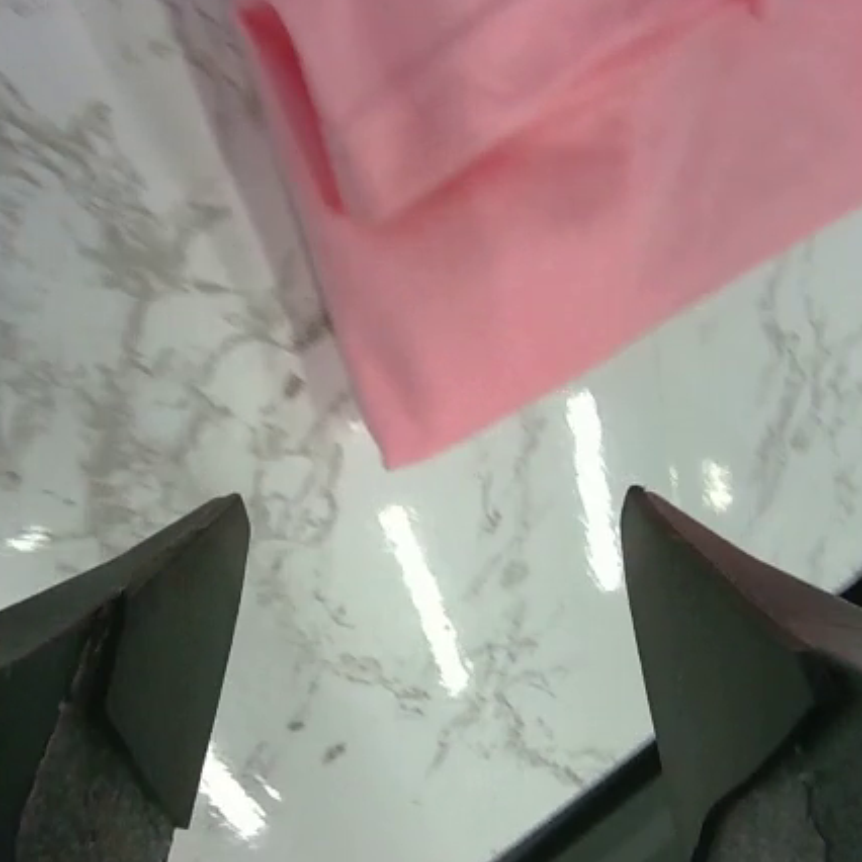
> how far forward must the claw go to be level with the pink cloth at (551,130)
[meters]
Approx. 0.103m.
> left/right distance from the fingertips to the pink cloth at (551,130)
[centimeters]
Approximately 3.1cm right.
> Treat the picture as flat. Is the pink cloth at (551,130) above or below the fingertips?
In the picture, the pink cloth at (551,130) is above the fingertips.
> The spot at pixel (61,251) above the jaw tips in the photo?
Yes.
